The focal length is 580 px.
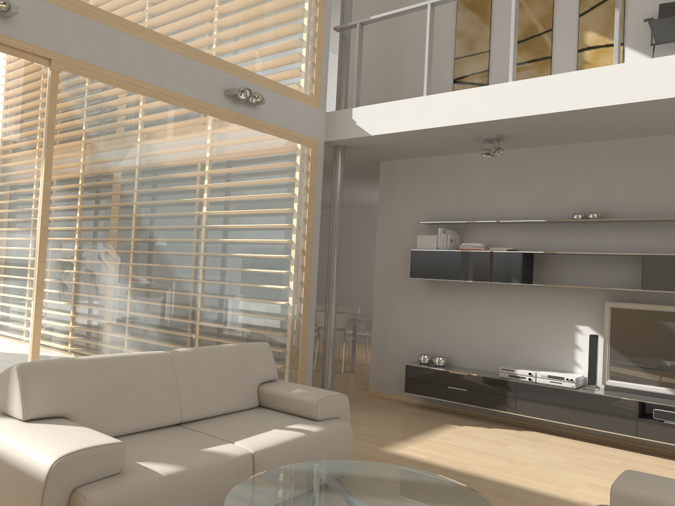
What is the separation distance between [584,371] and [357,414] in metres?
2.15

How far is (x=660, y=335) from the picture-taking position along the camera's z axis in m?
4.89

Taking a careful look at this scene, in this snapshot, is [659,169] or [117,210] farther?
[659,169]

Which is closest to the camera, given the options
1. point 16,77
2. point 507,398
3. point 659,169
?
point 16,77

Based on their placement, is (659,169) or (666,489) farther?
(659,169)

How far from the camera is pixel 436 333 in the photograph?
20.5 feet

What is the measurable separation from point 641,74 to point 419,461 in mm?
3232

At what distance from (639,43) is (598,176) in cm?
121

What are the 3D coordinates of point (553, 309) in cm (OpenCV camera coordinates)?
(204, 54, 553)

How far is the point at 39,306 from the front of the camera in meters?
3.72

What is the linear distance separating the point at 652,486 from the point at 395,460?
2249 mm

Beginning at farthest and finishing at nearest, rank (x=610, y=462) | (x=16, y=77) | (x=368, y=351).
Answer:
(x=368, y=351)
(x=610, y=462)
(x=16, y=77)

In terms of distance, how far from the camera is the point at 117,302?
4.15 m

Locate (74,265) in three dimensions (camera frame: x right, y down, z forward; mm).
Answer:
(-1753, 86, 3900)

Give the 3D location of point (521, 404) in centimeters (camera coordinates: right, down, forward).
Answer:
(169, 139, 536)

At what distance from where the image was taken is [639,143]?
5.15m

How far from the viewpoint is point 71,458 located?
95.6 inches

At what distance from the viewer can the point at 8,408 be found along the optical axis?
9.47 ft

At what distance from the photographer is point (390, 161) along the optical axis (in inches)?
266

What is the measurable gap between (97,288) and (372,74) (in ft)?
14.2

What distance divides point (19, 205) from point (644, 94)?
168 inches

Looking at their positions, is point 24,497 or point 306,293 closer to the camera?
point 24,497

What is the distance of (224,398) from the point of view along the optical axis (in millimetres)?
3732
